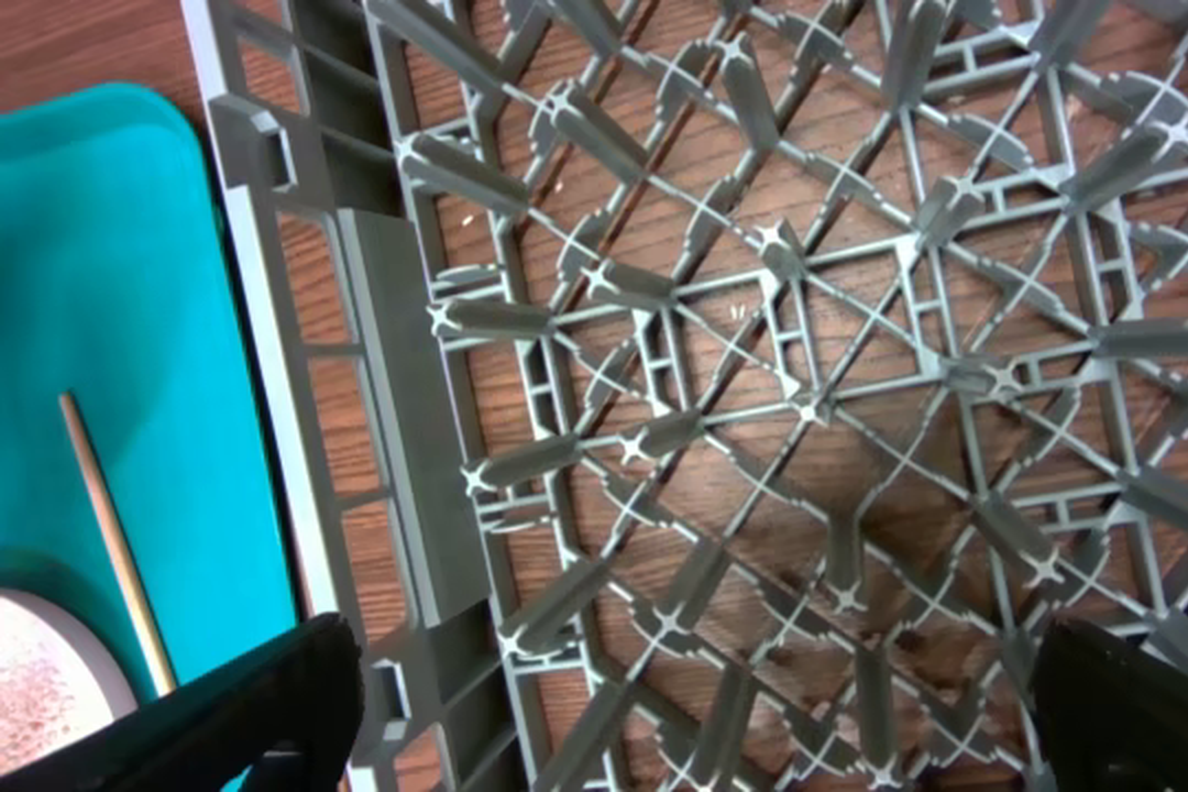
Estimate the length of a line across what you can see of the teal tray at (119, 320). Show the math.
True size ≈ 25.7 cm
Edge pixels: (48, 104), (154, 614)
Apparent size = √((154 − 48)² + (614 − 104)²) = 521 px
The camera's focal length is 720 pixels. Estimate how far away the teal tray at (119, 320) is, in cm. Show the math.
Depth = focal length × true size ÷ apparent size = 720 × 25.7 ÷ 521 = 35.5 cm
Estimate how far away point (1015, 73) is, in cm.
25.7
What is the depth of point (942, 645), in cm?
28.3
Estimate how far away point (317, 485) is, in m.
0.227
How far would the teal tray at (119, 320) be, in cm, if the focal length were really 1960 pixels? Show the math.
Depth = focal length × true size ÷ apparent size = 1960 × 25.7 ÷ 521 = 96.7 cm
